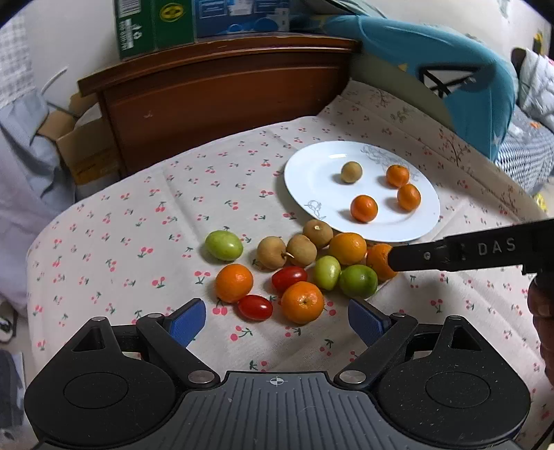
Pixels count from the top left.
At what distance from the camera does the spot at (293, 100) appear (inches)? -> 17.3 in
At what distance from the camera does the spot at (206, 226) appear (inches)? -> 10.6 in
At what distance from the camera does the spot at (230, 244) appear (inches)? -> 9.1 in
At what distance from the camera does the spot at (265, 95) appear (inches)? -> 16.1 in
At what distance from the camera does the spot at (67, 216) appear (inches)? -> 10.7 in
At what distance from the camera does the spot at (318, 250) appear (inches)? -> 9.7 in
